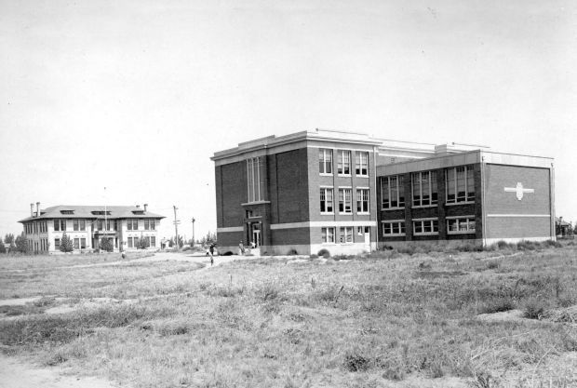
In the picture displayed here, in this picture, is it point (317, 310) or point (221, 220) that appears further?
point (221, 220)

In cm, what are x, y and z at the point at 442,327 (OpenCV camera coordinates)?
(362, 313, 1318)

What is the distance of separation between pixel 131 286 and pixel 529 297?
59.1 feet

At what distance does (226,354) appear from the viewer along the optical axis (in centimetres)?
1119

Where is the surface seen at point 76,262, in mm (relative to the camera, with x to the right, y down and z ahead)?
(-21979, 7149, 58250)

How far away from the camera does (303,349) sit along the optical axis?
1145cm

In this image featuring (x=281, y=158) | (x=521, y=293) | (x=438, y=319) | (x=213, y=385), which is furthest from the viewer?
(x=281, y=158)

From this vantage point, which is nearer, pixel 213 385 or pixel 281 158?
pixel 213 385

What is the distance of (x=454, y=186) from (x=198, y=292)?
36.2 meters

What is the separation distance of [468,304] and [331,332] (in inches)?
205

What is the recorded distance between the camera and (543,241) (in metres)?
53.6

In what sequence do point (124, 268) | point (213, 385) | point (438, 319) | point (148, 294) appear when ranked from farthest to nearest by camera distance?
point (124, 268) > point (148, 294) > point (438, 319) > point (213, 385)

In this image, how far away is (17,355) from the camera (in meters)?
11.9

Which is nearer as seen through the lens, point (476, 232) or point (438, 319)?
point (438, 319)

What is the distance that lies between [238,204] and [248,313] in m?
46.7

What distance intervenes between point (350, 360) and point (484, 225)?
42.9m

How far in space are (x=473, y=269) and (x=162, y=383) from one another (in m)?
22.0

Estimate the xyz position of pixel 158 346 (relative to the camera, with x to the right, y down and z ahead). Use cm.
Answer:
(-281, 330, 1214)

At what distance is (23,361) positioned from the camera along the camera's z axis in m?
11.4

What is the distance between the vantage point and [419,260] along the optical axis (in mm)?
36344

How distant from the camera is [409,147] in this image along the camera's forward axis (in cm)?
6525

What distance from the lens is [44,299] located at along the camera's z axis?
21.7 metres

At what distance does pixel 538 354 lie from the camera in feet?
32.9
